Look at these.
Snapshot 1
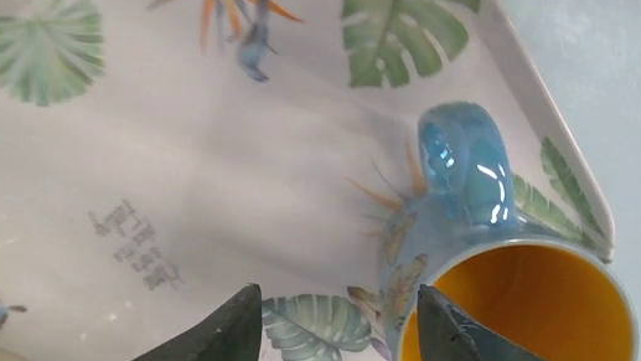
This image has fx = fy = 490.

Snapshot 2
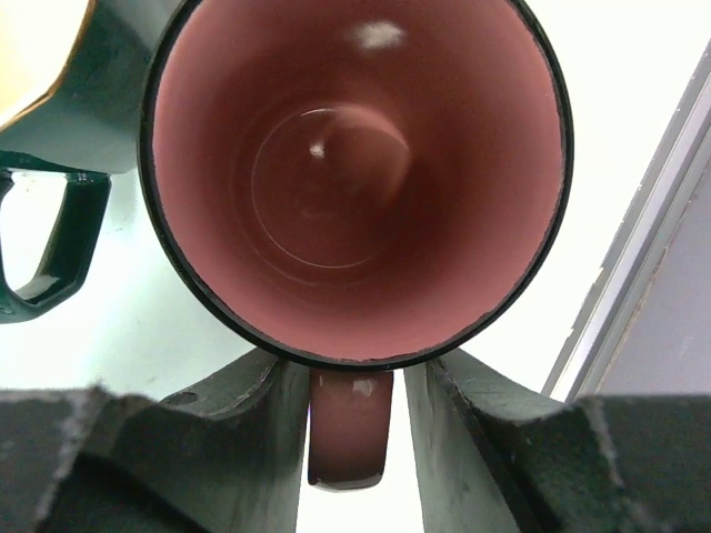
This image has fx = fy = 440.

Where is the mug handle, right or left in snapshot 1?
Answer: right
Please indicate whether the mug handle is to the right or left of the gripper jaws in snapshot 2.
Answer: left
